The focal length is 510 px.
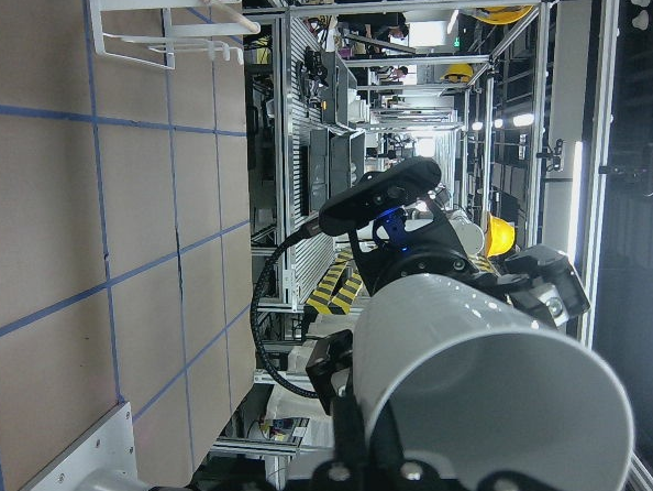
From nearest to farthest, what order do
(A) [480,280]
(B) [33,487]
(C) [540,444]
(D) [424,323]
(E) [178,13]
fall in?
(D) [424,323], (C) [540,444], (A) [480,280], (B) [33,487], (E) [178,13]

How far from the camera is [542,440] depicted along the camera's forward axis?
0.164 m

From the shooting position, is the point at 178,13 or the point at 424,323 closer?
the point at 424,323

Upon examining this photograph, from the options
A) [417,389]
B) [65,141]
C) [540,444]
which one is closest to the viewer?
[540,444]

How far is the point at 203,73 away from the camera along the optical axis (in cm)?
110.1

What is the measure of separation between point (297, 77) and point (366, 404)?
208.3 cm

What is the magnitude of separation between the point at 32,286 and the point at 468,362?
0.568m

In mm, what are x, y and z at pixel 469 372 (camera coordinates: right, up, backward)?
(58, -51, -207)

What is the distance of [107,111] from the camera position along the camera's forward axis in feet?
2.453

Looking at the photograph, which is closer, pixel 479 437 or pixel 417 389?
pixel 479 437

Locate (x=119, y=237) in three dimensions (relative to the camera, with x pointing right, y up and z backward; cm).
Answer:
(-32.2, 1.3, -78.8)

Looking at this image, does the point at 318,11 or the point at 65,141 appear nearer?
the point at 65,141

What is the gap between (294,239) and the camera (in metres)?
0.382

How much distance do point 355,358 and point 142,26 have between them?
2.757 feet

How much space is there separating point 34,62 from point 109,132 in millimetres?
167

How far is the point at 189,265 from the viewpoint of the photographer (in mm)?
1049

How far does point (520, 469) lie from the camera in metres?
0.168

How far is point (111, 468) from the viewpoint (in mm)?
760

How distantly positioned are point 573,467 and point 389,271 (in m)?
0.160

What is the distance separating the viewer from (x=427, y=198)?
0.339 metres

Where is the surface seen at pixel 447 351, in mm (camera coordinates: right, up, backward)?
(50, -43, -210)

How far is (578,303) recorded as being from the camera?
0.233m

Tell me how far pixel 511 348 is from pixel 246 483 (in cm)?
11.7
